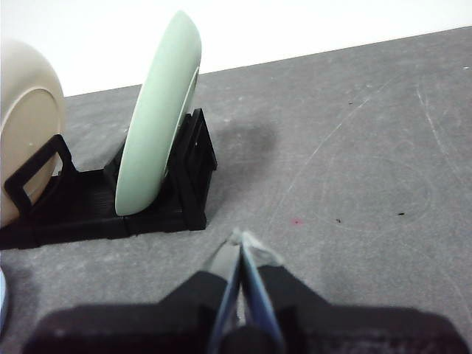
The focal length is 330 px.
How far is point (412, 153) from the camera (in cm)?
35.8
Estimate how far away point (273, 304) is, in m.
0.08
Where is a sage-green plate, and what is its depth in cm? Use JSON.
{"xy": [158, 110], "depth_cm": 23.5}
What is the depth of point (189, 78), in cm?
26.4
